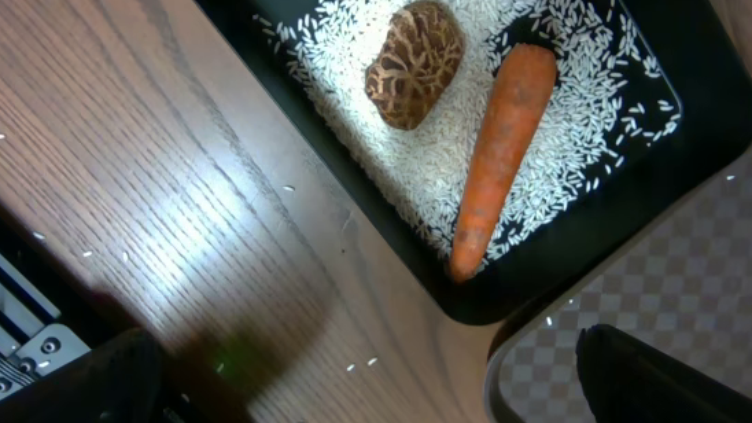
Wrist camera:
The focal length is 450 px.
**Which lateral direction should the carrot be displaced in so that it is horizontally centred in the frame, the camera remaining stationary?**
left

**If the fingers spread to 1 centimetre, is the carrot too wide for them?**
Yes

